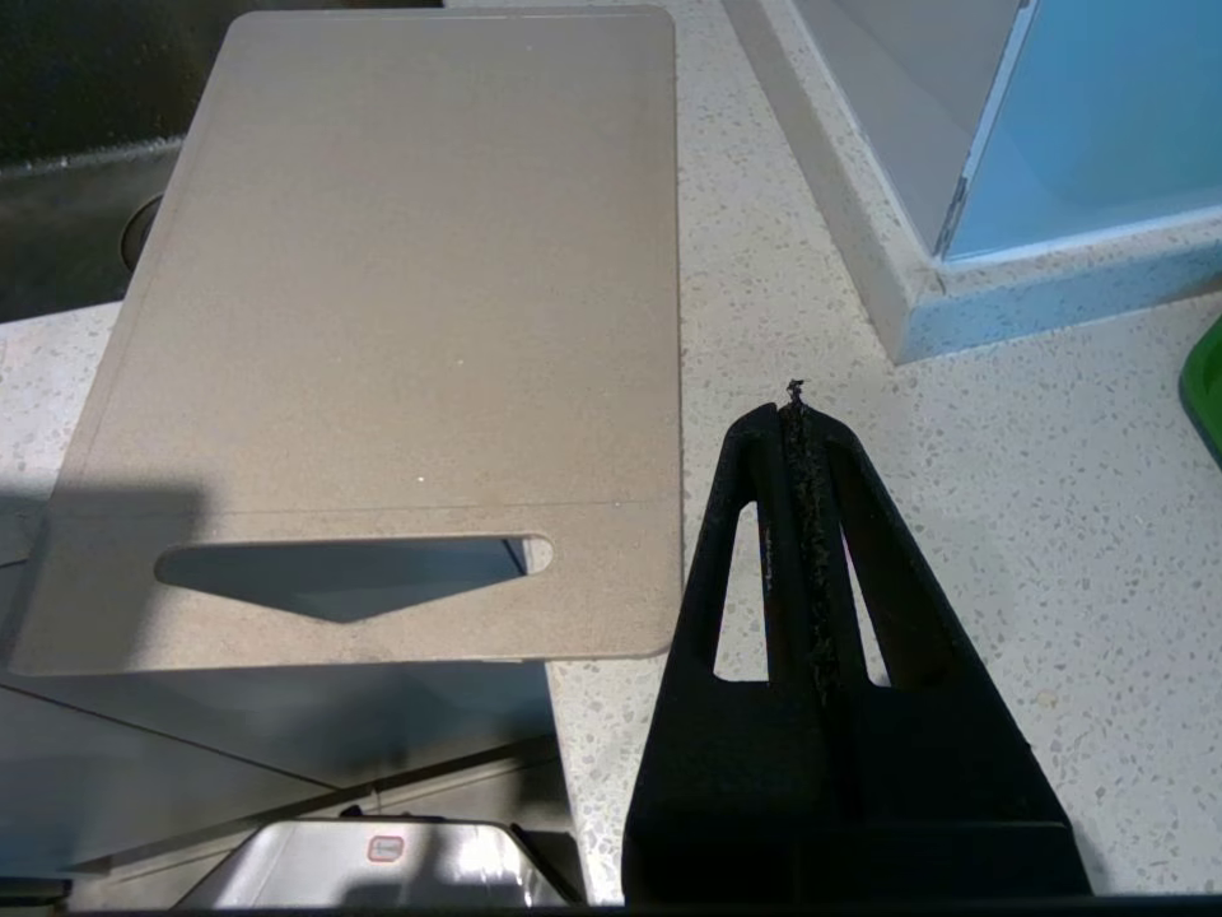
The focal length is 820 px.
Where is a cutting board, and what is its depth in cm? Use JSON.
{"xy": [401, 317], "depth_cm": 37.0}
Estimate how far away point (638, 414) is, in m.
0.345
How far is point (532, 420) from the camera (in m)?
0.344
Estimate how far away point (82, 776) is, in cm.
71.3
